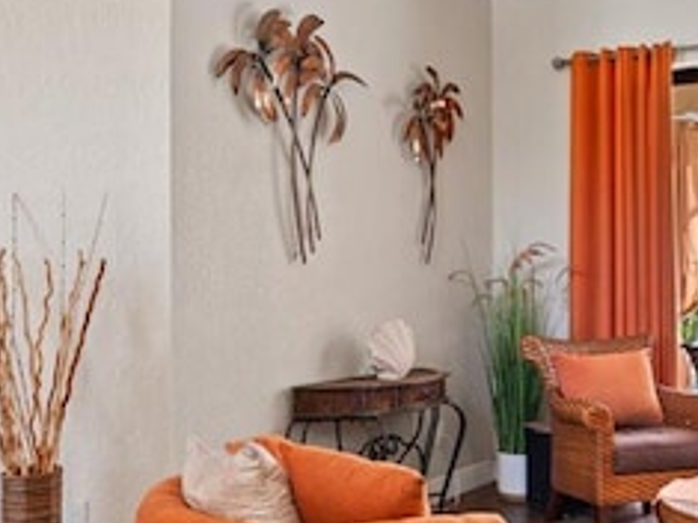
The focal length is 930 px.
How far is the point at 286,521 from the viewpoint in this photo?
2.31 m

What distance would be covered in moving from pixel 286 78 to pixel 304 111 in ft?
0.60

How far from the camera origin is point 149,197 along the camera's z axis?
3.51 m

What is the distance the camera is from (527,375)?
5.19 m

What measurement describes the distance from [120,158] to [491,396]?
290cm

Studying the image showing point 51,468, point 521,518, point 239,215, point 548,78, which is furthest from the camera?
point 548,78

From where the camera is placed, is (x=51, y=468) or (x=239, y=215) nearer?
(x=51, y=468)

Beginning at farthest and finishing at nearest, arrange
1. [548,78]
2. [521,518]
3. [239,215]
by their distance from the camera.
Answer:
[548,78] → [521,518] → [239,215]

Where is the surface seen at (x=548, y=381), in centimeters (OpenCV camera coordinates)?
(100, 60, 456)

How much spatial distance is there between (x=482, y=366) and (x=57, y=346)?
2.80 metres

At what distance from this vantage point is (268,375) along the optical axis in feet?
12.9

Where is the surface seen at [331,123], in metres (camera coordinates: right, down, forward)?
(-0.07, -0.63, 4.31)

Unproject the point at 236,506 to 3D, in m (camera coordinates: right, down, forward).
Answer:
(-0.27, 0.60, 2.28)

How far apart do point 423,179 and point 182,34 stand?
1.82m

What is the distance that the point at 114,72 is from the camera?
138 inches

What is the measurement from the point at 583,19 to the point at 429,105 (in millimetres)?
1242

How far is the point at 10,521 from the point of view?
10.3 feet

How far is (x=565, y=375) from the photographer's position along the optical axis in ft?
15.0

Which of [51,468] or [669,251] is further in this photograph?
[669,251]

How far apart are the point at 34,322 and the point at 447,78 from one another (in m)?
2.76

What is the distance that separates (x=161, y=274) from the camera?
349 centimetres

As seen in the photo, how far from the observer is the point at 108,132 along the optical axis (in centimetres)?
351
